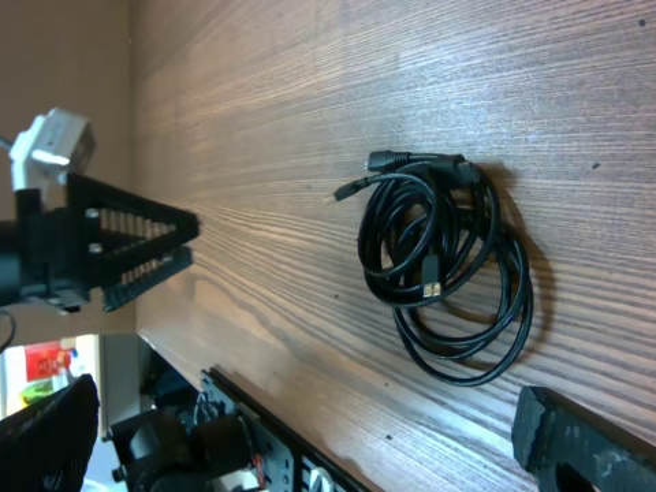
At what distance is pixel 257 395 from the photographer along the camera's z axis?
1.759ft

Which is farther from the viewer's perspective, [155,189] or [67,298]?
[155,189]

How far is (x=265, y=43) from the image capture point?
48.0 centimetres

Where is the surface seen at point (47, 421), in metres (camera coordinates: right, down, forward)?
(-0.049, 0.031, 0.075)

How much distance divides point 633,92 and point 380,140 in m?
0.173

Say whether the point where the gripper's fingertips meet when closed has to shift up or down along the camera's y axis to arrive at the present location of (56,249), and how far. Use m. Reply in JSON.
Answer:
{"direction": "up", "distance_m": 0.033}

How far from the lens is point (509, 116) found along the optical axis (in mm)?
272

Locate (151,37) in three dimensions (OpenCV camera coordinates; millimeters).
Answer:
(-316, -373, 775)

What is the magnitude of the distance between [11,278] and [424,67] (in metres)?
0.299

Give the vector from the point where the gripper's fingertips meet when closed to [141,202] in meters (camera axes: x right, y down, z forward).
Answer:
(-0.110, -0.061, 0.169)

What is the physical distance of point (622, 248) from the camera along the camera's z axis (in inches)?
9.02

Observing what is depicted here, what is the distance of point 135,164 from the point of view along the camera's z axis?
88.3 cm

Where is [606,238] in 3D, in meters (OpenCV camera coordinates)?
(0.145, -0.004, 0.235)

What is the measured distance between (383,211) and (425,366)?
0.116 metres

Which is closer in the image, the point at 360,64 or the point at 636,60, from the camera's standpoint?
the point at 636,60

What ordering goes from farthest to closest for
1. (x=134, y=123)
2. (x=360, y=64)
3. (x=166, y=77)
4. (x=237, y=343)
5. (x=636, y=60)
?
(x=134, y=123), (x=166, y=77), (x=237, y=343), (x=360, y=64), (x=636, y=60)

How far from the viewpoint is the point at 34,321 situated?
33.03 inches

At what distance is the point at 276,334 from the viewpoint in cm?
49.4

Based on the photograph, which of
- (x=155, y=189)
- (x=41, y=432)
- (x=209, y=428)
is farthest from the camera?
(x=155, y=189)

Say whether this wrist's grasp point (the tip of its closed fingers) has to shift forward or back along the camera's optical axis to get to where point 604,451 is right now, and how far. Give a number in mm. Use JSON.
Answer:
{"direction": "back", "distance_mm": 23}

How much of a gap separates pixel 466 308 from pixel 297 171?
0.733 ft

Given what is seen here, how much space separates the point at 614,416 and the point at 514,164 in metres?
0.148

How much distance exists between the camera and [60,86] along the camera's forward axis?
2.672 feet

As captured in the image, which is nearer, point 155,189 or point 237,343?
point 237,343

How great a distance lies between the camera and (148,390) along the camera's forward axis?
216.9 centimetres

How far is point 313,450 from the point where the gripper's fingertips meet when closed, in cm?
38.8

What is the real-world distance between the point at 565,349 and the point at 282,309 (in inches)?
11.59
